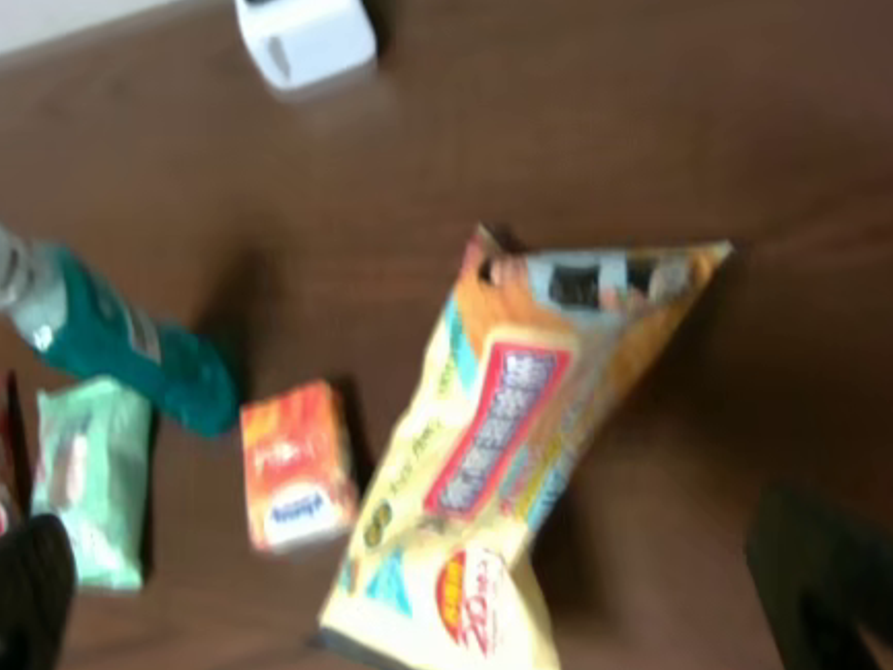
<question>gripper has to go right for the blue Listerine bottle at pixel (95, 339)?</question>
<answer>no</answer>
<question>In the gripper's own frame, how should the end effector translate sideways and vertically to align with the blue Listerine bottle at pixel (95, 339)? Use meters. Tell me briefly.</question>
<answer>Shift 0.131 m left and 0.065 m down.</answer>
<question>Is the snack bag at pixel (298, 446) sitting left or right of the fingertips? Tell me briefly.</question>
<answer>I'd say left.</answer>
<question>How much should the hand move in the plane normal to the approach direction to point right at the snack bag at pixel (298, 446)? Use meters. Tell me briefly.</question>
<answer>Move the gripper 0.047 m left and 0.129 m down.</answer>
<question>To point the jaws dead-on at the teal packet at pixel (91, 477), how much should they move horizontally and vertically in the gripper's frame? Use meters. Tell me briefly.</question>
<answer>The gripper should go 0.166 m left and 0.168 m down.</answer>
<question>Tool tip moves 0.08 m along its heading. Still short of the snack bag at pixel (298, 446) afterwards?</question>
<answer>yes</answer>
